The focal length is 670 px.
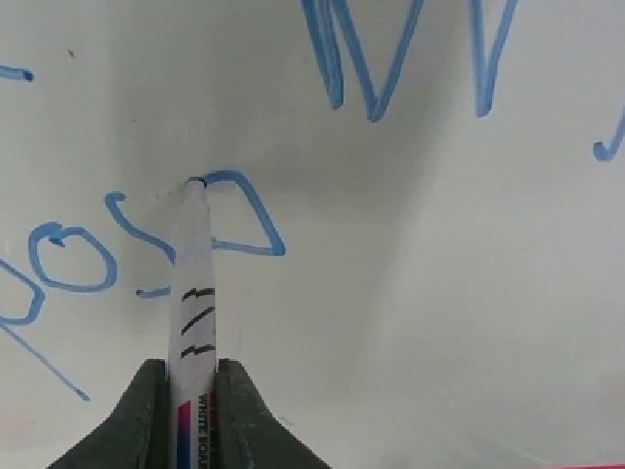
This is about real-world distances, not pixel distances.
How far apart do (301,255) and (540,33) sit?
80 mm

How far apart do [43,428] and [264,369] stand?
10.3 centimetres

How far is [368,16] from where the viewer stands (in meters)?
0.140

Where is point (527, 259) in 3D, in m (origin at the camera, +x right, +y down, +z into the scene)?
(0.059, 0.008, 0.200)

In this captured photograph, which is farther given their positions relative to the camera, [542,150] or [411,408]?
[411,408]

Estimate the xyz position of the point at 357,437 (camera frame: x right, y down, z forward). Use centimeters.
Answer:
(1.8, 8.4, 27.8)

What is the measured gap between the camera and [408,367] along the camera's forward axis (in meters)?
0.240

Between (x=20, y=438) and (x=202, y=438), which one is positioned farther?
(x=20, y=438)

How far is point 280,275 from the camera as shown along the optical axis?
196mm

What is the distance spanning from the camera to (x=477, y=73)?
6.00 inches

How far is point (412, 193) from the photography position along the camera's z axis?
177 millimetres

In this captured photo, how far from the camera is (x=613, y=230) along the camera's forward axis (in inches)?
7.62

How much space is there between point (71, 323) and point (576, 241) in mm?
151

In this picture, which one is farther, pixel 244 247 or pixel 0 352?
pixel 0 352

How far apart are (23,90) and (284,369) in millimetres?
135

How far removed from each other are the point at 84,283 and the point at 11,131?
58 millimetres

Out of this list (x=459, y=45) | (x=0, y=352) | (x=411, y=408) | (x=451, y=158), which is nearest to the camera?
(x=459, y=45)

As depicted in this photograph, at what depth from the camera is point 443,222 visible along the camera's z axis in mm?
186

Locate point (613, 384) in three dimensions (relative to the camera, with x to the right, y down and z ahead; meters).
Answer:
(0.107, 0.055, 0.257)

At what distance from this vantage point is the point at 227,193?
17.1 cm

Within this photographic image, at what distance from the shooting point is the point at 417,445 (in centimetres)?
28.7

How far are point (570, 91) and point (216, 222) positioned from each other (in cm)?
8.7

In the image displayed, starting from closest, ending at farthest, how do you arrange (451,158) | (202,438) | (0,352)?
(202,438), (451,158), (0,352)
